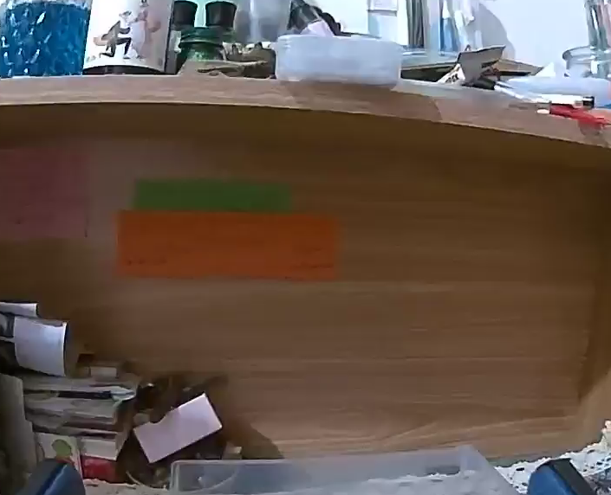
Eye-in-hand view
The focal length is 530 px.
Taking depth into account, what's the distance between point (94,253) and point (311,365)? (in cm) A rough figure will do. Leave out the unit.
24

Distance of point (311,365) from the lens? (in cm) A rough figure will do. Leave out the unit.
52

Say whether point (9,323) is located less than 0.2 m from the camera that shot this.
nope

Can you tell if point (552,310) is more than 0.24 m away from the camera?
yep

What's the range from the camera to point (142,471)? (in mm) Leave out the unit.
415

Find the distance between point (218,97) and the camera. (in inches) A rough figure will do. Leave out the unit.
10

